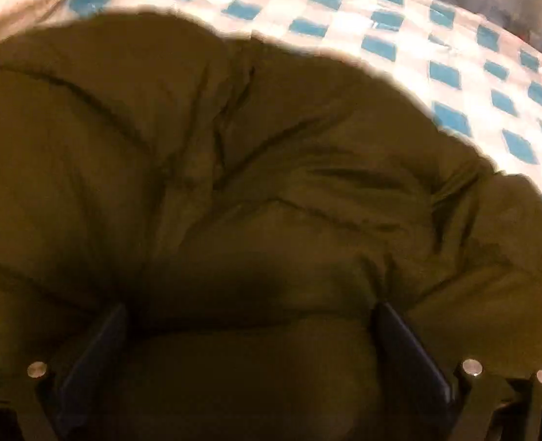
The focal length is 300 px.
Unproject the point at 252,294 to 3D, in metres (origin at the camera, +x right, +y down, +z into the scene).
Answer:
(-0.007, 0.029, 0.115)

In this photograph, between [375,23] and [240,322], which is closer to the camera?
[240,322]

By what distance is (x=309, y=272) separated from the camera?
0.387 ft

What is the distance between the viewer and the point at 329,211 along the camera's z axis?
0.419 feet

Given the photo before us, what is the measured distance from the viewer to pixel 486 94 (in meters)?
0.350

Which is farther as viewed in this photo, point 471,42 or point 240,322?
point 471,42

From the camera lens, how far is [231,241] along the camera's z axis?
4.66 inches

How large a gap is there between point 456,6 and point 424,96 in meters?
0.370

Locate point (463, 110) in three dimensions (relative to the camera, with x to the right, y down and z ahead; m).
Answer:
(0.265, -0.150, 0.329)

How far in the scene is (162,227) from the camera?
12.1cm

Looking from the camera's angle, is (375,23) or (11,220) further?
(375,23)

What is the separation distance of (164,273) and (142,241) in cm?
1.7

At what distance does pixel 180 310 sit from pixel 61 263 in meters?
0.055

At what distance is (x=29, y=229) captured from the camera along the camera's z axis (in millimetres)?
95

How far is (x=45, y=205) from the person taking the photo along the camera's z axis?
10.0 centimetres

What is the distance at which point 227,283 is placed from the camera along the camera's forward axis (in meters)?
0.115

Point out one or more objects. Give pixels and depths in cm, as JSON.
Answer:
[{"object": "blue-and-white checked bed cover", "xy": [421, 41], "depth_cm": 39.9}]

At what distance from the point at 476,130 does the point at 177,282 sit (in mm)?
386
